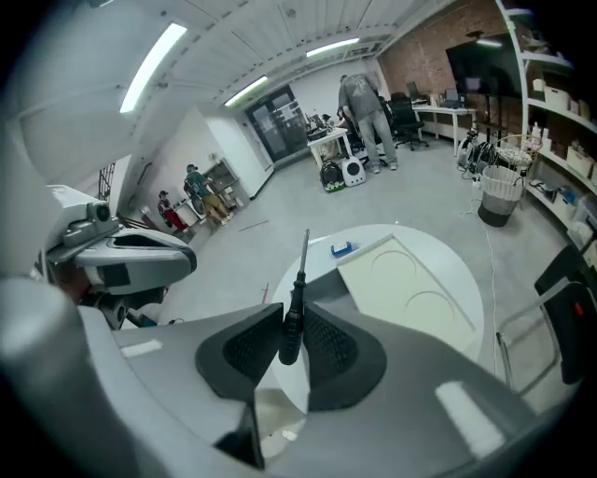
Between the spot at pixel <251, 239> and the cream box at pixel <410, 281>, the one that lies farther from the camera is the spot at pixel <251, 239>.
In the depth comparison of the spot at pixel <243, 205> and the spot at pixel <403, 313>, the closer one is the spot at pixel <403, 313>.
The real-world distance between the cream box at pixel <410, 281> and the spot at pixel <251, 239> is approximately one hundred ninety-seven centimetres.
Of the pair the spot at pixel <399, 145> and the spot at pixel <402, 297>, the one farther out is the spot at pixel <399, 145>.
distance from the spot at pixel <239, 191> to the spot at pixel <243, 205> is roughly thirty-seven centimetres
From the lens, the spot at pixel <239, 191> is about three hundred fifteen centimetres away.
